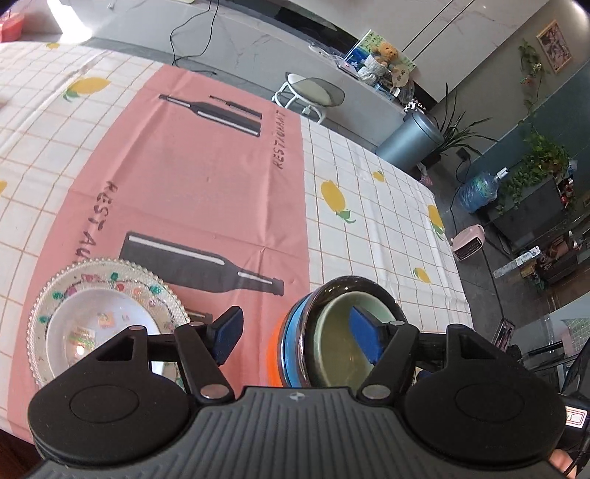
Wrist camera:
Give me the range from the camera to pixel 318,394. Tell me briefly. Answer: 0.059 m, roughly.
Report the depth value at the white dish at pixel 92,328. Tell me briefly. Answer: 0.160 m, roughly.
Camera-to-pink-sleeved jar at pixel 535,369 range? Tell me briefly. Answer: I can't find the pink-sleeved jar in this picture.
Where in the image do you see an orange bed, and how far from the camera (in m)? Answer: I can't find the orange bed in this picture.
